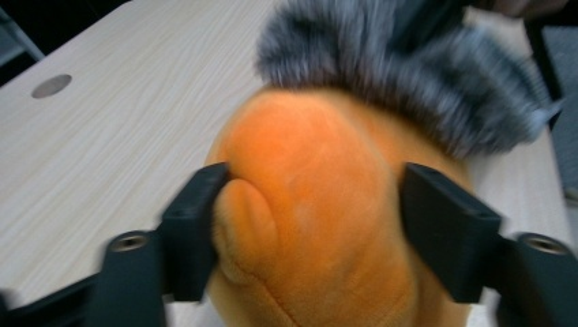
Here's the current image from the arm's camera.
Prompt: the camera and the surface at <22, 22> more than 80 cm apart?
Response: Yes

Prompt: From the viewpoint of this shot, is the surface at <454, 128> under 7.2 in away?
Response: Yes

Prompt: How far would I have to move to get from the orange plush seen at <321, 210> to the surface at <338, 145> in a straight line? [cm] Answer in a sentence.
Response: The straight-line distance between the orange plush seen at <321, 210> and the surface at <338, 145> is 1.9 cm.

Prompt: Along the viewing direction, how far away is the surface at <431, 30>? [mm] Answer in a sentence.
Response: The surface at <431, 30> is at a depth of 108 mm.

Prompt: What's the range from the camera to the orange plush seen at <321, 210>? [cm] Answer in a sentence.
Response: In camera coordinates, the orange plush seen at <321, 210> has a depth of 7.6 cm.

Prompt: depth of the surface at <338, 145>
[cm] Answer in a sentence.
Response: Seen from the camera, the surface at <338, 145> lies at a depth of 8.3 cm.

